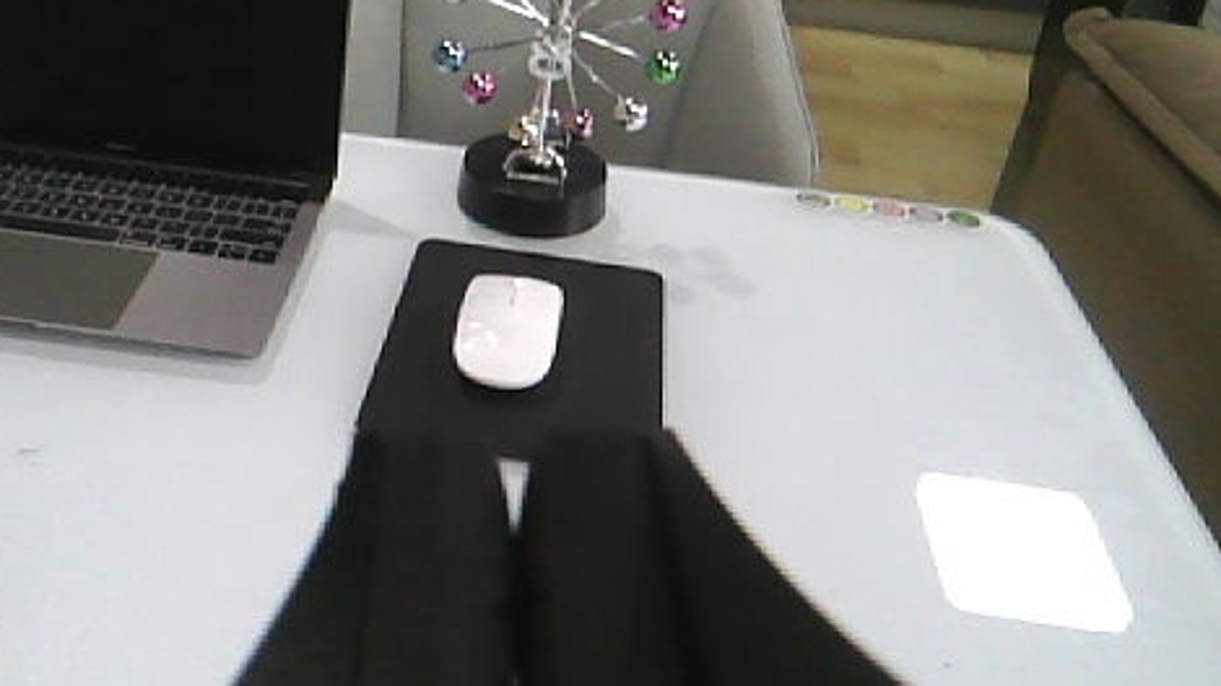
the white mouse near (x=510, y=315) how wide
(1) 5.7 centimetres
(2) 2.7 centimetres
1
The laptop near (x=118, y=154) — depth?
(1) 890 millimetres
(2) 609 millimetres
1
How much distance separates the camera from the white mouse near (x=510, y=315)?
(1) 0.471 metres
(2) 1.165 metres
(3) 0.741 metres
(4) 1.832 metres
3
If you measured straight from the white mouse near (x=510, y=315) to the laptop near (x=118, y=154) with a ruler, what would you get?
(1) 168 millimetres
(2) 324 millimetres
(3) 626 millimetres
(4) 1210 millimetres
2
